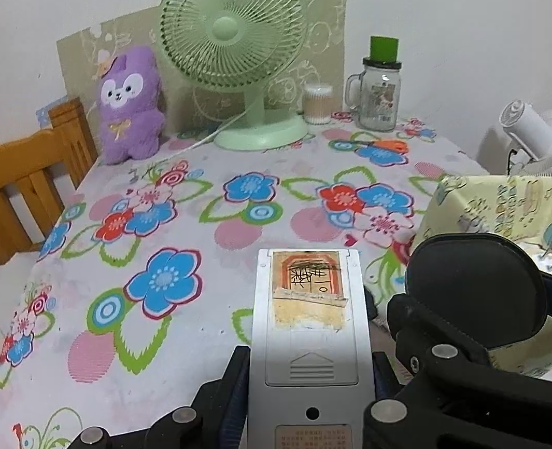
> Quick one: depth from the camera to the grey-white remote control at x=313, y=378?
9.6 cm
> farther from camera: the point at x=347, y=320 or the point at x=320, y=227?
the point at x=320, y=227
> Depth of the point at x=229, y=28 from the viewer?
36.5 cm
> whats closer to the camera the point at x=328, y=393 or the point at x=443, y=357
the point at x=443, y=357
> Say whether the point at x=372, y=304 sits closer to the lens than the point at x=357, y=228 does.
yes
